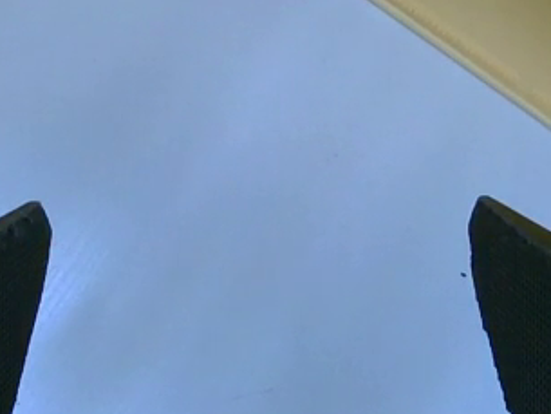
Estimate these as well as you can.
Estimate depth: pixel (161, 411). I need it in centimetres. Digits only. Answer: 34.2
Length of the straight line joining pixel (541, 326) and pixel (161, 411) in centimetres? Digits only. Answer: 25.9
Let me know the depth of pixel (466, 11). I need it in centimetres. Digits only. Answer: 41.6
